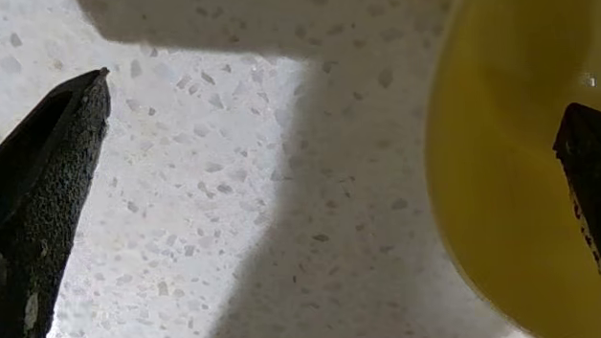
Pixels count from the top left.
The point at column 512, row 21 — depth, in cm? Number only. 12.7
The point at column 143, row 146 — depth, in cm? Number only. 16.3
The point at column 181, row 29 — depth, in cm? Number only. 13.9
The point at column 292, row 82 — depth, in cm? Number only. 14.8
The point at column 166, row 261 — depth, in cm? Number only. 19.2
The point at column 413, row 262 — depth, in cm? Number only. 18.5
